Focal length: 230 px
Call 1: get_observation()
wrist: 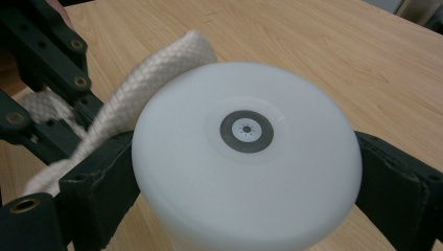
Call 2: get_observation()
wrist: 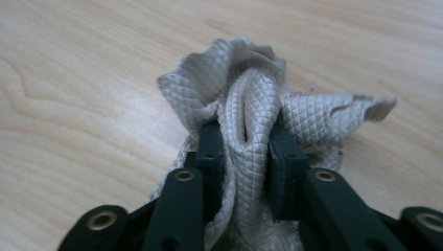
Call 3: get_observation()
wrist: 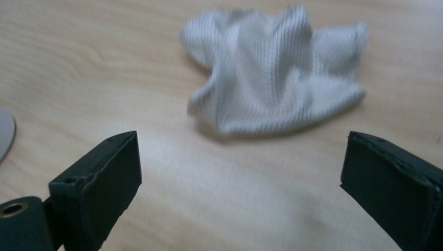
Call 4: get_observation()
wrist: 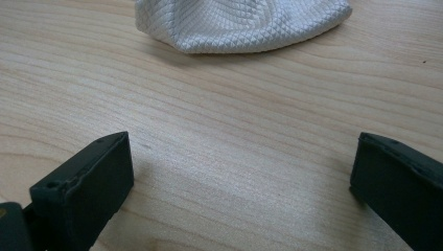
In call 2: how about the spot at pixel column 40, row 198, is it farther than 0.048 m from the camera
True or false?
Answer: true
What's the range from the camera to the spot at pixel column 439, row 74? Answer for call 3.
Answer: About 0.160 m from the camera.
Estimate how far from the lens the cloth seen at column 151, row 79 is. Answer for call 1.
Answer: Roughly 0.089 m.
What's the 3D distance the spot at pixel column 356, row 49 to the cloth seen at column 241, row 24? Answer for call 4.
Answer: I'd say 0.067 m.
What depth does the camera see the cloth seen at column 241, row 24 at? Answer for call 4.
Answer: Estimated at 0.130 m.
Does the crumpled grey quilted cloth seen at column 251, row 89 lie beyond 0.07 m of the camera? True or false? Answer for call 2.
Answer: true
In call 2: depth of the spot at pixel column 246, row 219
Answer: 0.082 m or so.
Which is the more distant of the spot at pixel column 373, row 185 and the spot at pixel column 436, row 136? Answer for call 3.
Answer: It's the spot at pixel column 436, row 136.
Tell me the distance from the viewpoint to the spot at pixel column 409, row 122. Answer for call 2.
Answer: Roughly 0.116 m.
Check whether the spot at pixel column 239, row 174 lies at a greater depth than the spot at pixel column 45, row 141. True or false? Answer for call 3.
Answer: false
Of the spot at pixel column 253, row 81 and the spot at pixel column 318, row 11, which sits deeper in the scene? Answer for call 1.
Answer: It's the spot at pixel column 318, row 11.
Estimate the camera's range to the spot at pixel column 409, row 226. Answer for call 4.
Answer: Depth: 0.061 m.
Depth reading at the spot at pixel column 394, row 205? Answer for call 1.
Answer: 0.067 m, roughly.
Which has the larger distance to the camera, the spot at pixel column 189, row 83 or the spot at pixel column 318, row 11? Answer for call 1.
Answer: The spot at pixel column 318, row 11 sits farther back.
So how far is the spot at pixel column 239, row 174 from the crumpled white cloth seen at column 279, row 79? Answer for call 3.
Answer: That's roughly 0.072 m.
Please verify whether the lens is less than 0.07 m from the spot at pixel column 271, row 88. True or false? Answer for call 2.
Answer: false
